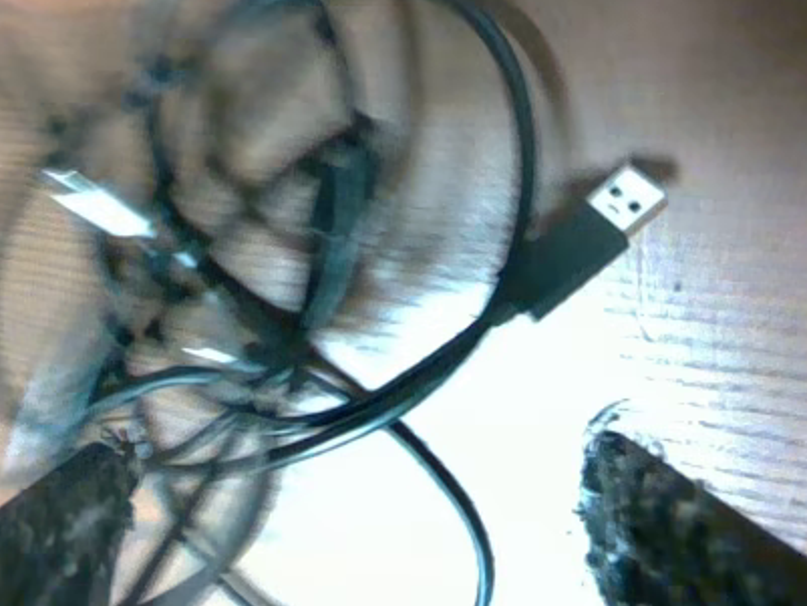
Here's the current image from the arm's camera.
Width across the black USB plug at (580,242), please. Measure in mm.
Something like 15 mm.
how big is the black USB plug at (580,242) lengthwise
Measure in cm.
I'd put the black USB plug at (580,242) at 4.3 cm.
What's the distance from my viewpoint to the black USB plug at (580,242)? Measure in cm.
Its depth is about 15.6 cm.
